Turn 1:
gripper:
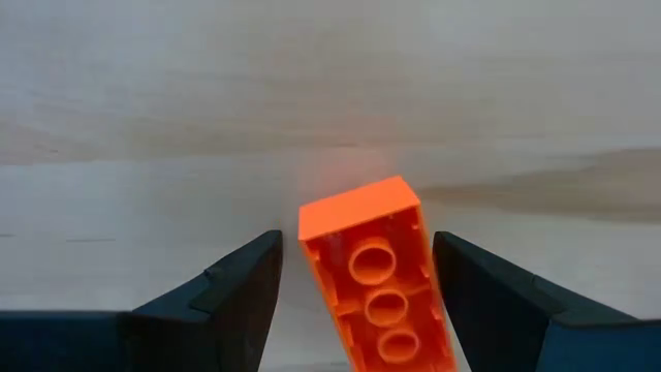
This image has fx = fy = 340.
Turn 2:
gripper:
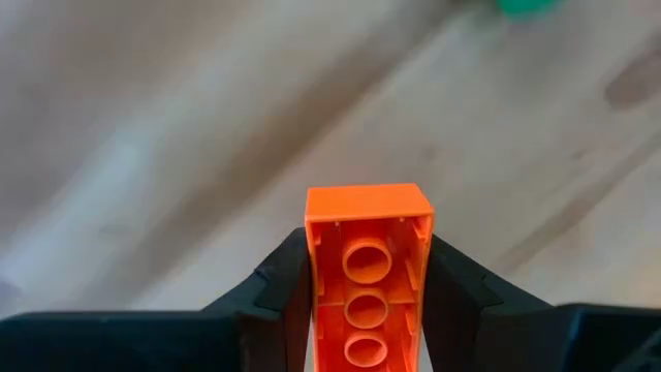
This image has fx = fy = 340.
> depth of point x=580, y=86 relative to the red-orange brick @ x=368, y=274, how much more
3.4 cm
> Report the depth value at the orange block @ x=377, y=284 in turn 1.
9.4 cm
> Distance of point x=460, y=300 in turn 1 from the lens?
9.0 cm
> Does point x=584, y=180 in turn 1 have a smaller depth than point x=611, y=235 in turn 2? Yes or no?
Yes
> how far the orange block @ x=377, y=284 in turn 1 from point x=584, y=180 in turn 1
8.0 cm
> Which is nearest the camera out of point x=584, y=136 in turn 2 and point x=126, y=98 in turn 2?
Point x=126, y=98 in turn 2
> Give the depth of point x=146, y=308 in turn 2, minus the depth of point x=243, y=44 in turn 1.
3.7 cm
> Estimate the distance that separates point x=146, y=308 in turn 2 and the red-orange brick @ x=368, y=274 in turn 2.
9.1 cm
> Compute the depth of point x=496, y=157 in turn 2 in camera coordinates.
12.7 cm
